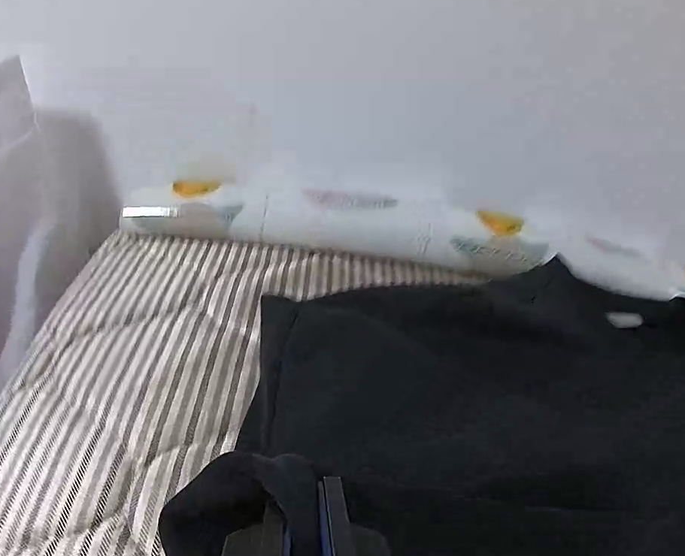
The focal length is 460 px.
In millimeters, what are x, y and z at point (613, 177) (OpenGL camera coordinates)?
(269, 111, -393)

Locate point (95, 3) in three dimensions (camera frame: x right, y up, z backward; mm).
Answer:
(-205, 258, -311)

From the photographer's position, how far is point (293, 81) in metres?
0.362

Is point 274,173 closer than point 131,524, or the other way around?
point 131,524

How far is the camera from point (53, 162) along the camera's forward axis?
1.082 feet

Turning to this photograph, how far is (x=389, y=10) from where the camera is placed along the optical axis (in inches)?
13.31

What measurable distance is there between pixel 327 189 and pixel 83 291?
21.9 cm

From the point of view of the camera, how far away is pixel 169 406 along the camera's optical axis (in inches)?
9.03

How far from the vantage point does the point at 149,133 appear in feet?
1.223

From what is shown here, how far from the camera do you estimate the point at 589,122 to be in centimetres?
37.3

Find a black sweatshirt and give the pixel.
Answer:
(534, 390)

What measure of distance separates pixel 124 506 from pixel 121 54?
1.181ft

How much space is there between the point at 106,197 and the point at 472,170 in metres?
0.337

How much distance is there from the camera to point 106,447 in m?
0.200

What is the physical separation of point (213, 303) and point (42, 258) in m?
0.172

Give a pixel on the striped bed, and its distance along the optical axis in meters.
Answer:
[98,376], 0.238 meters

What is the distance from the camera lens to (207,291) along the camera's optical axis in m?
0.319

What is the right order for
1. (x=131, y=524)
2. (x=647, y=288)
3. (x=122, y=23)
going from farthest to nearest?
(x=647, y=288)
(x=122, y=23)
(x=131, y=524)

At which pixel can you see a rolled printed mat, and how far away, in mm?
[383,219], 381 mm

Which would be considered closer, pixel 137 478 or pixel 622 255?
pixel 137 478
